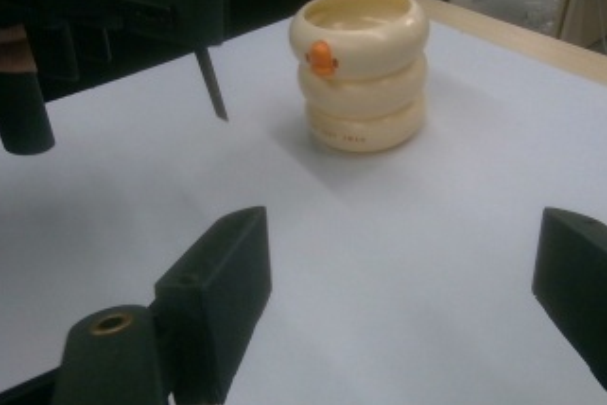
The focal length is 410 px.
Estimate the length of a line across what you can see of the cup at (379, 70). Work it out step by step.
True size: about 9.4 cm
Edge pixels: (299, 70), (426, 70)
Apparent size = 426 - 299 = 127 px
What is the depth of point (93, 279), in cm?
26.7
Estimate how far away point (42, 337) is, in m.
0.240
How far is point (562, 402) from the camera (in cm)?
19.5
